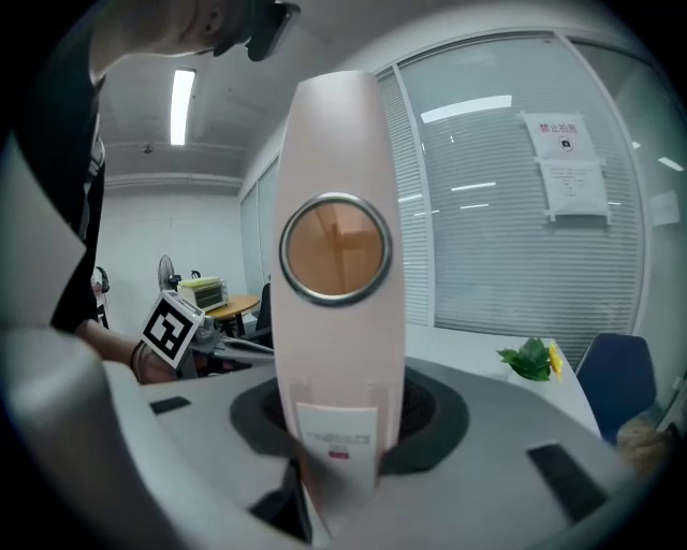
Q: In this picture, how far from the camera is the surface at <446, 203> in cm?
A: 73.5 cm.
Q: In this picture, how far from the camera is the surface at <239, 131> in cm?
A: 255.7 cm.
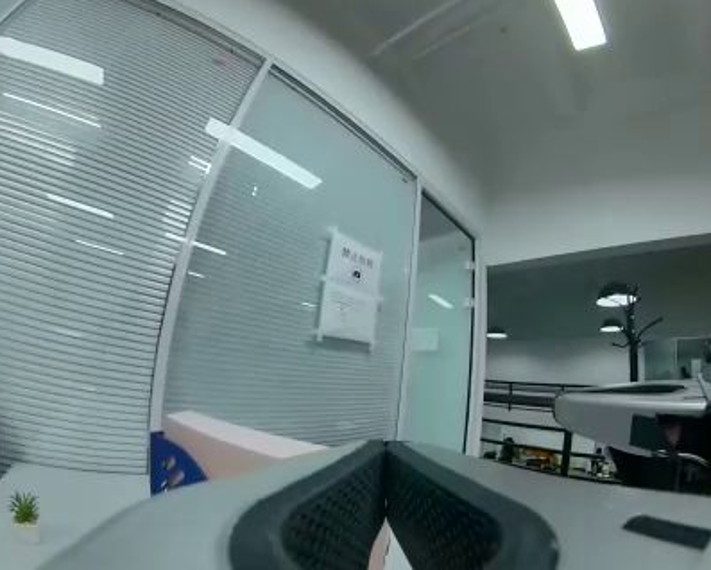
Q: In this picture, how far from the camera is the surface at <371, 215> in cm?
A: 163.5 cm.
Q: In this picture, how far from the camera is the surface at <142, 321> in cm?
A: 78.8 cm.
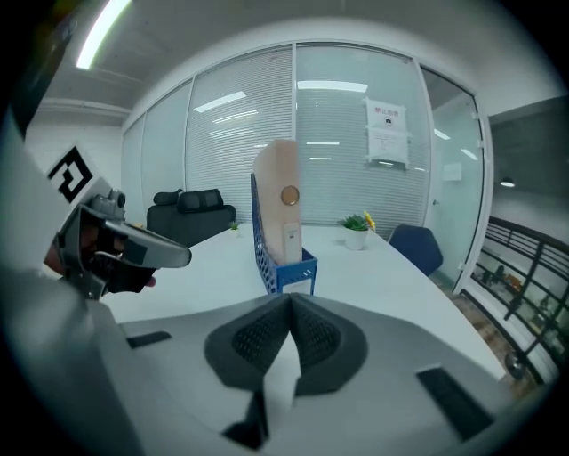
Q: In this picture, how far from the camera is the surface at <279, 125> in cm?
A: 98.7 cm.
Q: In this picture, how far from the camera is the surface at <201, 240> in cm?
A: 106.6 cm.
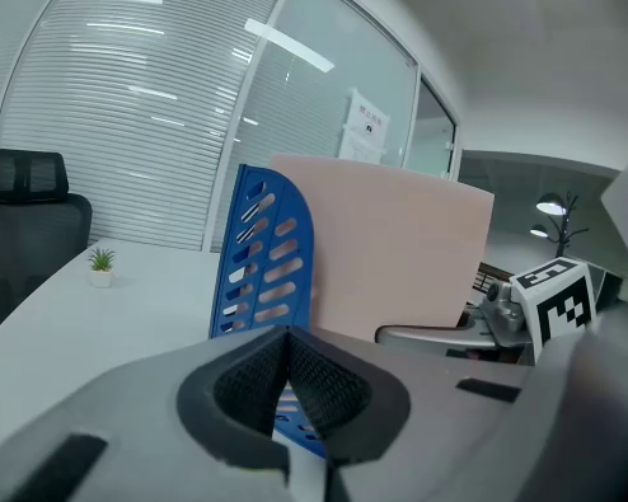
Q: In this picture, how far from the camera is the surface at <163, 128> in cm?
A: 54.8 cm.
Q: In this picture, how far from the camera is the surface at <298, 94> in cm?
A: 80.9 cm.
